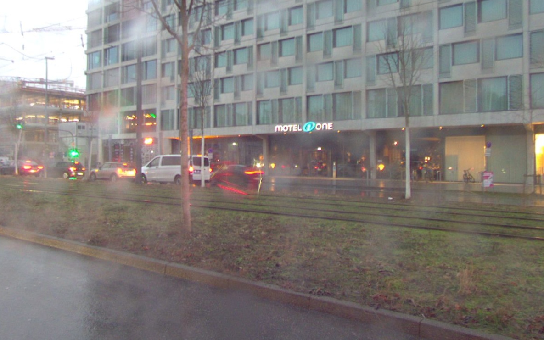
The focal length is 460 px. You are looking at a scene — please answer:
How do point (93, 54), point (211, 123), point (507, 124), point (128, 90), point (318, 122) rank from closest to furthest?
point (507, 124), point (318, 122), point (211, 123), point (128, 90), point (93, 54)

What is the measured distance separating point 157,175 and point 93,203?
44.1 ft

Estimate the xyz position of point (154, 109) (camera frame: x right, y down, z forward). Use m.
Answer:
(-15.28, -7.61, 57.67)

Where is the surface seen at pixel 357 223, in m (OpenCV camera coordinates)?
(1.61, 1.00, 9.14)

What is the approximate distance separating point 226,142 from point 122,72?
2156 cm

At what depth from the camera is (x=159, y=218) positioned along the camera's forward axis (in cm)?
1016

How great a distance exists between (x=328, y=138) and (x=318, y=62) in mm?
6983

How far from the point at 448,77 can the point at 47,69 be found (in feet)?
97.6

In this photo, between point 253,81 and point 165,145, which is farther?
point 165,145

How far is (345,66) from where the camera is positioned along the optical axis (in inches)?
1608

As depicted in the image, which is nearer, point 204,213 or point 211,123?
point 204,213

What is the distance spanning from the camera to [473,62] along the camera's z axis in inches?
1388

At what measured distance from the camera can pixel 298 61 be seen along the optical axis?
142ft

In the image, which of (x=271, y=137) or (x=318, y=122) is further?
(x=271, y=137)

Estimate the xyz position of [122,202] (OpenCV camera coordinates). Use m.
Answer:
(-4.64, 0.97, 13.77)

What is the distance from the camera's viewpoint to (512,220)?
10470mm

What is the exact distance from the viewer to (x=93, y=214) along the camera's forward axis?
10.4 metres

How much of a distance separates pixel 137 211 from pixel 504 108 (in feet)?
101

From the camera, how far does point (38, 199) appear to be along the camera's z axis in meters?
14.8

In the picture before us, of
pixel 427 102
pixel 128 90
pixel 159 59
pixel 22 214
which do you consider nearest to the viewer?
pixel 22 214

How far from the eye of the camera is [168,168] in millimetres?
26405

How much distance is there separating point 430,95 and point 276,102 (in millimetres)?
14292

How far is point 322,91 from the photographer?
1648 inches
